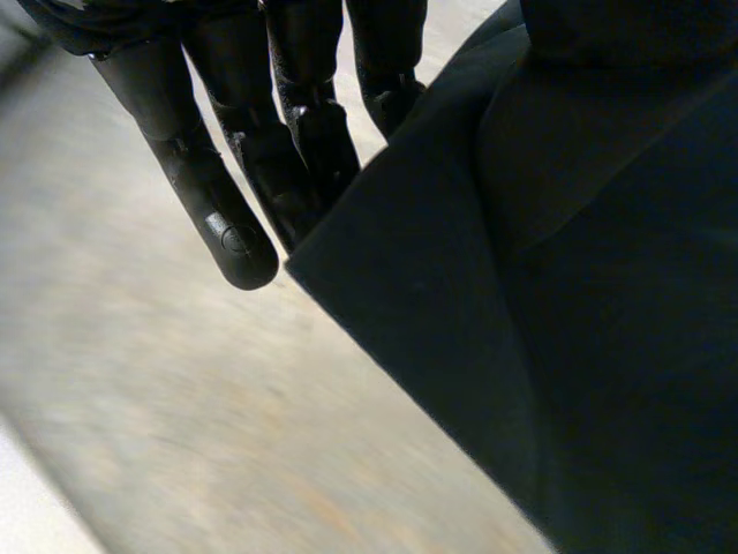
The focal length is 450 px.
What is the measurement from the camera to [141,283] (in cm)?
70.0

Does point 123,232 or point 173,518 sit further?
point 123,232

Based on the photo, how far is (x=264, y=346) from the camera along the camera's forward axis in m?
0.632

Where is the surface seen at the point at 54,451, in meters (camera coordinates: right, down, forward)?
(-0.434, 0.235, 0.617)

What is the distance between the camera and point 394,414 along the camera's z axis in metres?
0.568

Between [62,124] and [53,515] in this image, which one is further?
[62,124]

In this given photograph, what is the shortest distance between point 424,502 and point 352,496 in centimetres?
8.7

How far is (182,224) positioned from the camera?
2.392ft

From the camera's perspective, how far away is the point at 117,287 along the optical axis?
70.3 cm

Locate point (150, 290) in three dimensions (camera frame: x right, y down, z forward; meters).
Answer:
(-0.337, 0.014, 0.692)

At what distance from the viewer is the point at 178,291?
2.253 feet

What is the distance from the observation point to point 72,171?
32.34 inches

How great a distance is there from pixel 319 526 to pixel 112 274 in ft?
1.632

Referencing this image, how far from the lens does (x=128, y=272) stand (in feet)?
2.332

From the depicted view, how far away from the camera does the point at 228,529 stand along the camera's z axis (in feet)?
1.806

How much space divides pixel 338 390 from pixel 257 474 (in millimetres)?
145

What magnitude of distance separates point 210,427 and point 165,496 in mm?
98

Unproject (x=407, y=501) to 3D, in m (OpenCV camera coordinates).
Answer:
(0.044, 0.259, 0.528)

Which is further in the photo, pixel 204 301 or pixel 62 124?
pixel 62 124

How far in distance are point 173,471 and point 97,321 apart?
26.5cm

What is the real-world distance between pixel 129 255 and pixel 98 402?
0.756ft
